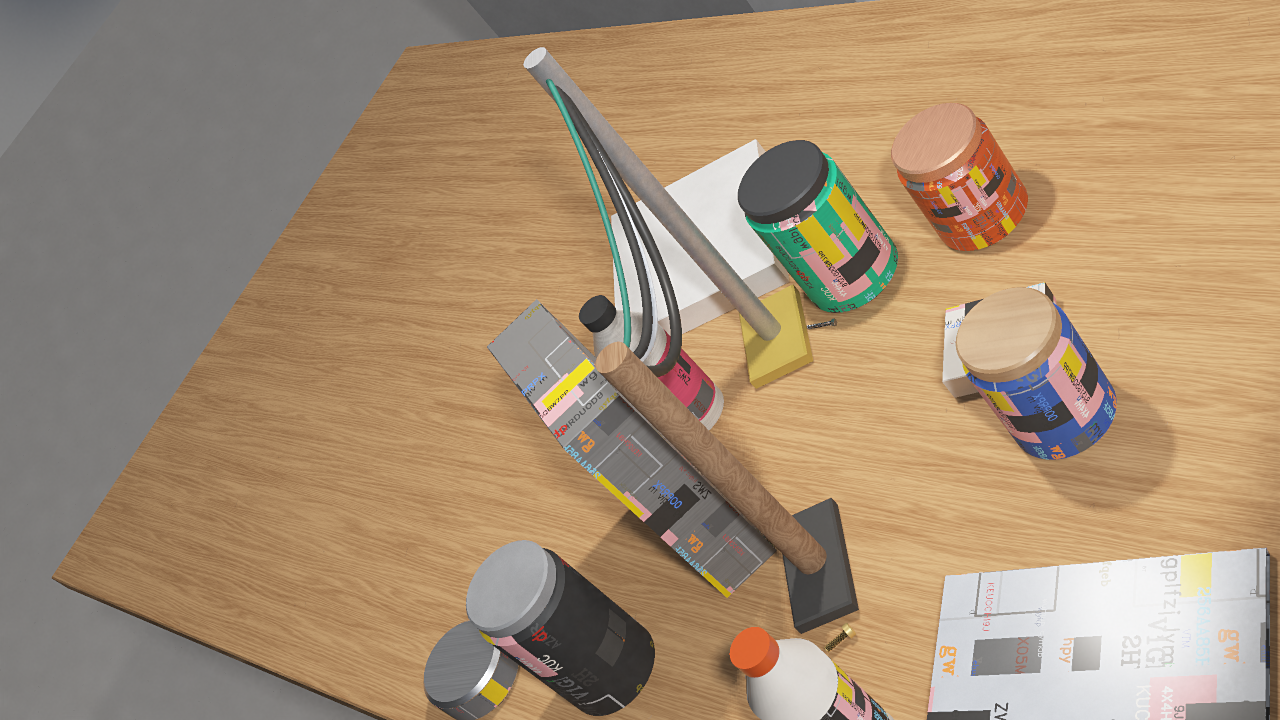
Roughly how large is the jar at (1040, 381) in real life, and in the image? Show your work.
True size ≈ 13.4 cm
Edges: (985, 298), (1085, 449)
Size in the image = √((1085 - 985)² + (449 - 298)²) = 181 px
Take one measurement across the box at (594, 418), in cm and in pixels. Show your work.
True size ≈ 27.9 cm
Edges: (508, 327), (746, 579)
Size in the image = √((746 - 508)² + (579 - 327)²) = 347 px
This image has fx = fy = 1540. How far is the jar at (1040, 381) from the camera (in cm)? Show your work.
Distance from the camera = focal length × true size / size in the image = 1540 × 13.4 / 181 = 114.0 cm
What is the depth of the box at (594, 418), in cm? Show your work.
Distance from the camera = focal length × true size / size in the image = 1540 × 27.9 / 347 = 123.8 cm
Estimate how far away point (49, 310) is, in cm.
426.3
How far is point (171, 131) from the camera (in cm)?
451.9
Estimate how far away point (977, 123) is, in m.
1.258
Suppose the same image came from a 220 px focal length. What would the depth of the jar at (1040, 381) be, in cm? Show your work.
Distance from the camera = focal length × true size / size in the image = 220 × 13.4 / 181 = 16.3 cm
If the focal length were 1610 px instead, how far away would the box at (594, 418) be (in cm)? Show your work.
Distance from the camera = focal length × true size / size in the image = 1610 × 27.9 / 347 = 129.4 cm
